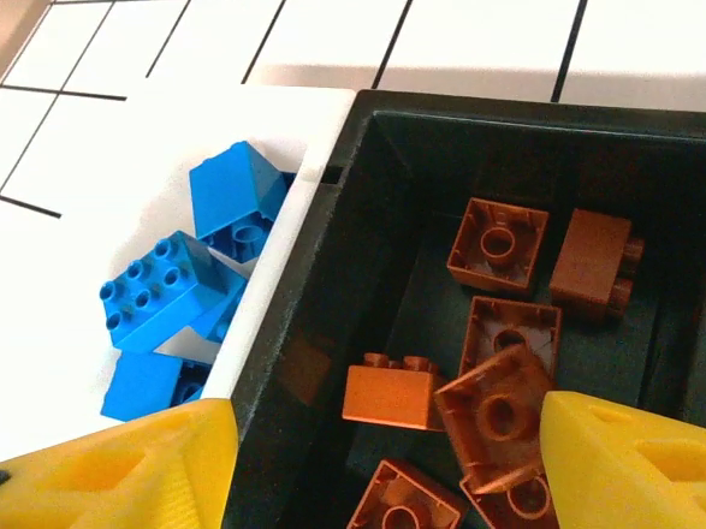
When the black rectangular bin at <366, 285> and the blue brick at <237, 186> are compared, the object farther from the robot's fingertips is the blue brick.
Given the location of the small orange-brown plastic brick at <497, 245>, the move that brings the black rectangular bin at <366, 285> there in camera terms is 5.2 cm right, 1.5 cm up and 1.0 cm forward.
